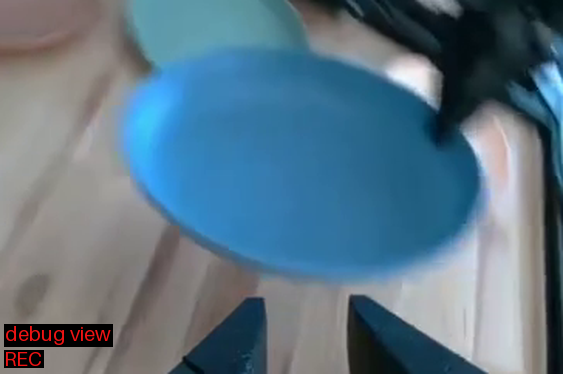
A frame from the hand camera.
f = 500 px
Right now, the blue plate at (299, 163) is 19.0 cm from the gripper tips.
